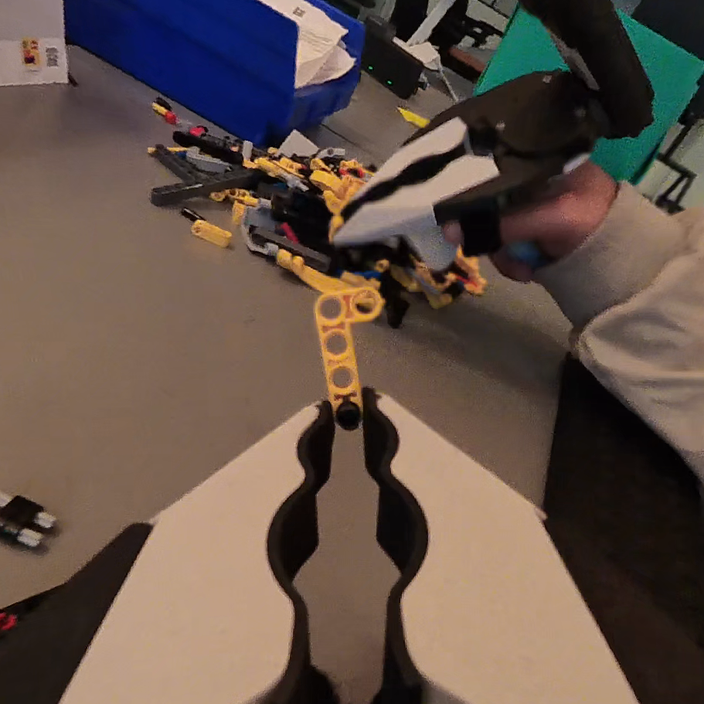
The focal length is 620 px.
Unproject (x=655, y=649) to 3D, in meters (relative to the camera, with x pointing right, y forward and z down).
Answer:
(0.037, 0.070, 0.036)

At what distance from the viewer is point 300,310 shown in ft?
1.282

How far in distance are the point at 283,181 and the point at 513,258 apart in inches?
6.78

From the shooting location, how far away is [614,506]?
0.323m

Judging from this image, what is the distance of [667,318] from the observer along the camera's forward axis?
40.0 centimetres

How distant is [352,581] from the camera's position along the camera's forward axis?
0.230 meters

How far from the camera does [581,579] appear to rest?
8.1cm

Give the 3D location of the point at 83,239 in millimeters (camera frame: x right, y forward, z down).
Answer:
(-143, 350, -56)

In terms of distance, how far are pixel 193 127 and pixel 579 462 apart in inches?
16.19

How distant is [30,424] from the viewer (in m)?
0.231

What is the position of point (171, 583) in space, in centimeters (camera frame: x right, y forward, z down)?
(-2.4, 8.0, 3.2)

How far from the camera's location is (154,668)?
0.220ft

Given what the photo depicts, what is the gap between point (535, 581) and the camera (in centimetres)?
8.0

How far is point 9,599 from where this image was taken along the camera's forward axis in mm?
173
